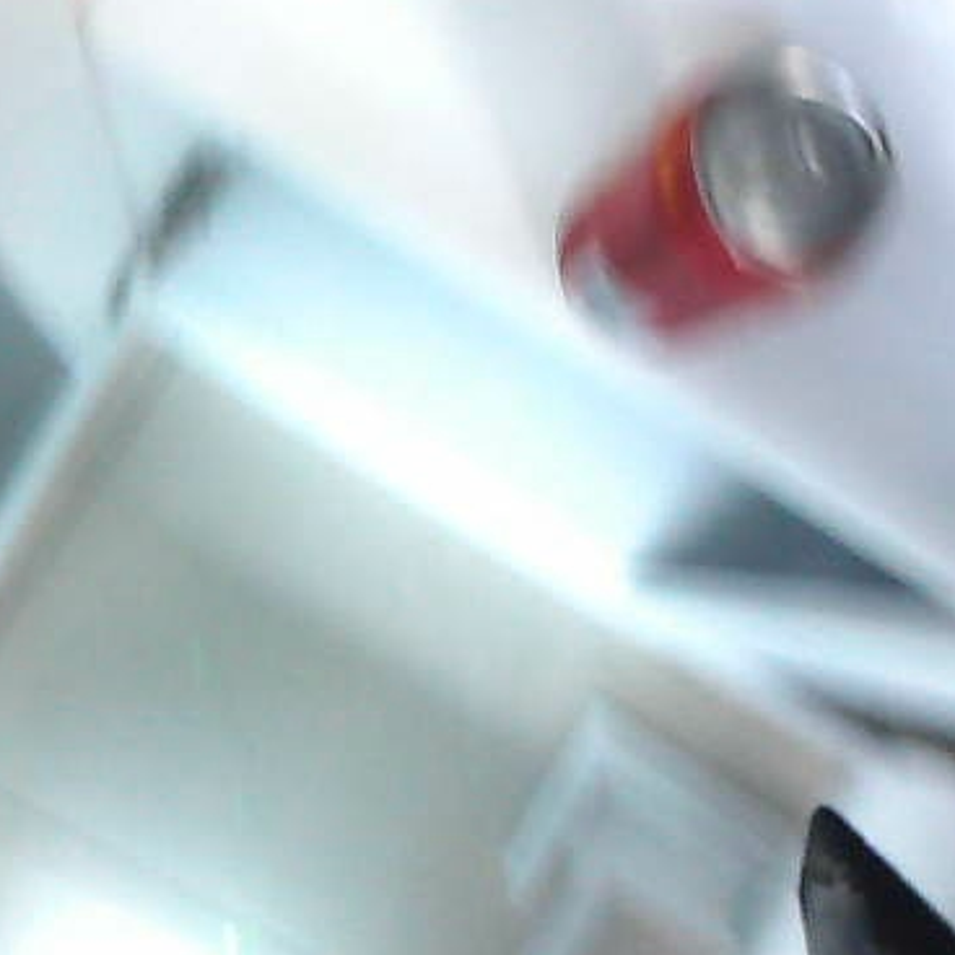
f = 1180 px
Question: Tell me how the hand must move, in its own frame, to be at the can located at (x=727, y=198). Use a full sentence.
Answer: The gripper should go 0.08 m to the right, 0.04 m down and 0.22 m forward.

